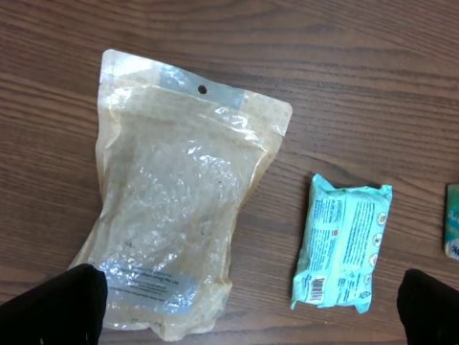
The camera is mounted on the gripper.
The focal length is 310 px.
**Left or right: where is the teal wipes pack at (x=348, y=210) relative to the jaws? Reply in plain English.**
Confirmed: right.

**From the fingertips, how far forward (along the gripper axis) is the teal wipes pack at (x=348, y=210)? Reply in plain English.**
Approximately 162mm.

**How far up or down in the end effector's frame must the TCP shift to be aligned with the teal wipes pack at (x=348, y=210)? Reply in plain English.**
Go 78mm down.

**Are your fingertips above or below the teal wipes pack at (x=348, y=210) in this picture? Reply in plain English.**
The fingertips appear below the teal wipes pack at (x=348, y=210) in the picture.

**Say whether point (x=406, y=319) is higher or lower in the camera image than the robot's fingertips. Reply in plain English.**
Point (x=406, y=319) is lower in the camera image.

